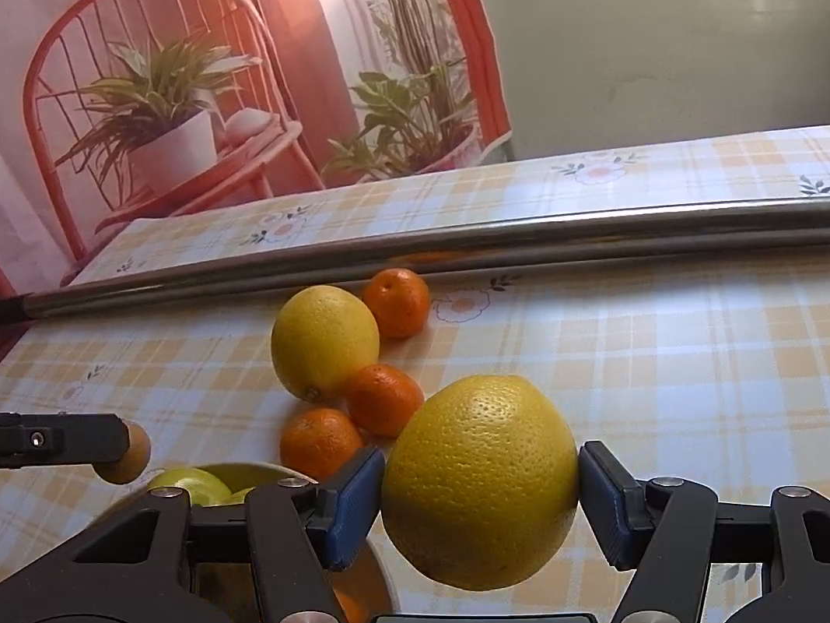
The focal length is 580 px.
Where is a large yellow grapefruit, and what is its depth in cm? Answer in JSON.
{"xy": [481, 480], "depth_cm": 11.8}
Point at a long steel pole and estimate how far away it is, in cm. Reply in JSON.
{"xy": [509, 243], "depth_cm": 33.1}
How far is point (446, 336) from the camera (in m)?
0.31
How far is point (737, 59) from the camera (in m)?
1.19
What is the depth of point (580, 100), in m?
1.33
